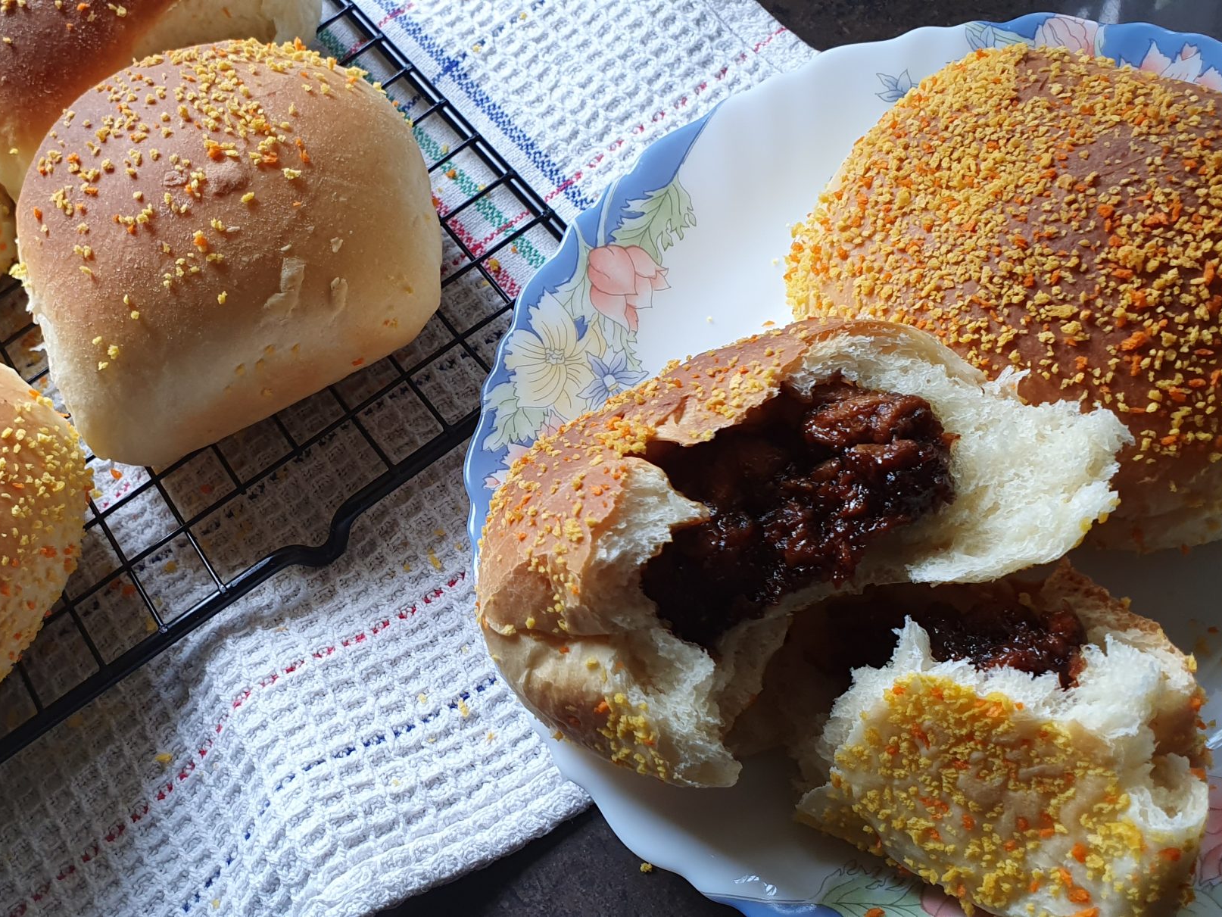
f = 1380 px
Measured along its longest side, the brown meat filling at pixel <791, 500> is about 46mm.
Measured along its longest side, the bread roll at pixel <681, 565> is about 90mm.
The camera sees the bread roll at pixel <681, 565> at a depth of 189mm.
